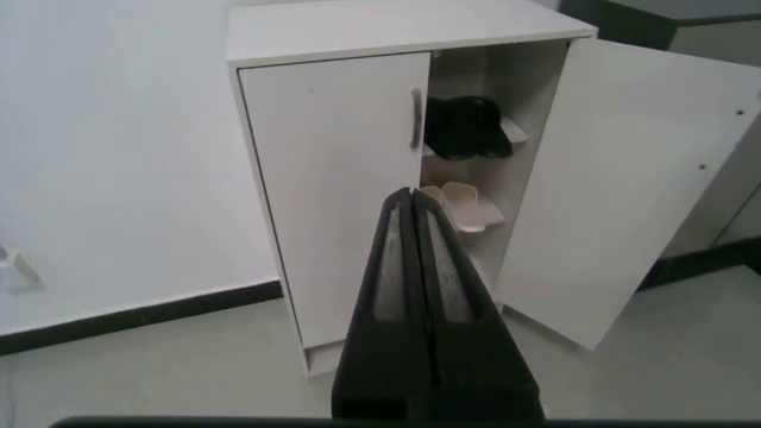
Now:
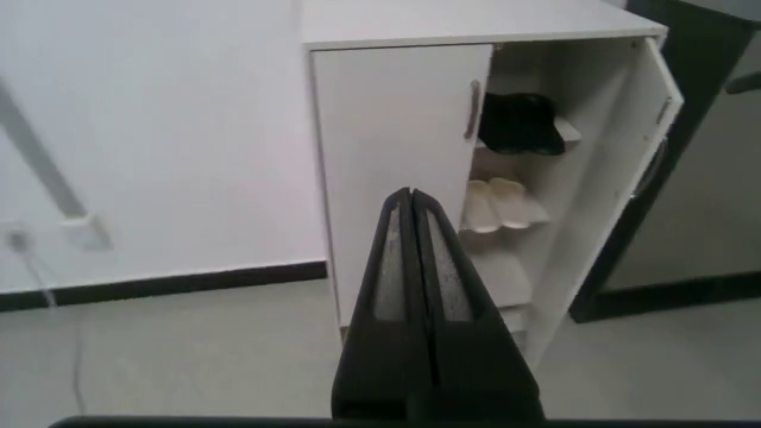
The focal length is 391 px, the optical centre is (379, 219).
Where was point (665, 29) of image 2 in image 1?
[595, 29]
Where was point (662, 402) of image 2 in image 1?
[625, 387]
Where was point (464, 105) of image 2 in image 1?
[407, 114]
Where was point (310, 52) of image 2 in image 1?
[237, 70]
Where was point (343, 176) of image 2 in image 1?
[287, 196]
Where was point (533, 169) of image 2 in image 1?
[483, 172]
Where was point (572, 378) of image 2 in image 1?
[540, 374]
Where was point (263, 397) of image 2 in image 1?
out of view
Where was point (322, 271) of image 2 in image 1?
[277, 291]
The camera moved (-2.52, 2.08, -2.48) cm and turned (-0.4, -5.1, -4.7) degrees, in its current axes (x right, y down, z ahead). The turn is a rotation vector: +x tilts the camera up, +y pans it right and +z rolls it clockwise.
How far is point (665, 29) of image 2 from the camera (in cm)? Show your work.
Match in image 1: (595, 29)
Lens distortion: small
With the camera's turn undone = (595, 29) rotated by (0.4, 5.1, 4.7) degrees = (660, 35)
Shift in y = 35 − 29 = 6 px, too small to triangulate
Depth by eye ≈ 54.5 cm
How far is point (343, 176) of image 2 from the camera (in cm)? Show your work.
Match in image 1: (287, 196)
Lens distortion: small
With the camera's turn undone = (287, 196) rotated by (0.4, 5.1, 4.7) degrees = (325, 188)
Shift in x = 325 − 343 = -18 px
Pixels from centre = 325 − 379 = -54 px
Depth = (focal length × move right − pixels from centre × move ahead) ÷ shift = (391 × (-2.52) − (-54) × (-2.48)) ÷ (-18) = (-985.32 − 133.92) ÷ (-18) = -1119.24 ÷ (-18) = 62.2 cm
